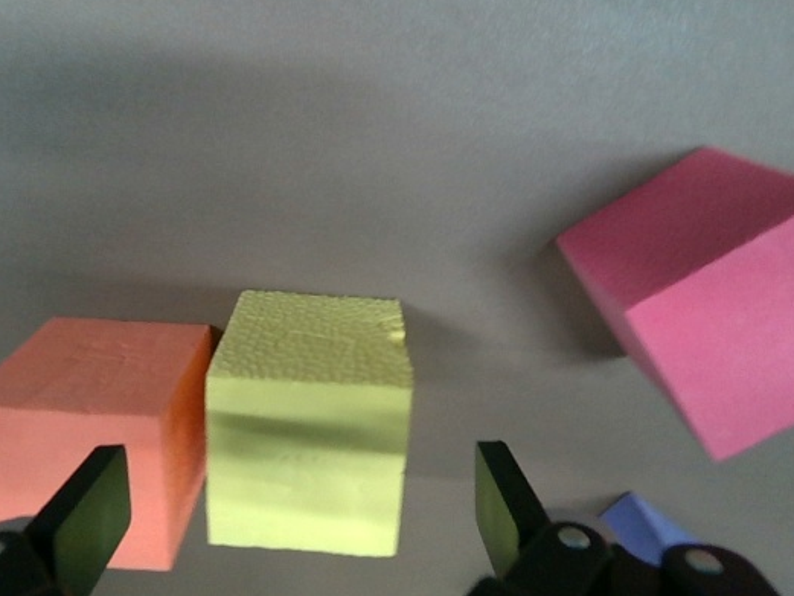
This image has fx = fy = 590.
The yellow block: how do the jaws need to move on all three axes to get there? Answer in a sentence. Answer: The arm brings its fingertips to the yellow block by translating the gripper 0.1 inches right, 0.1 inches up and 0.1 inches forward.
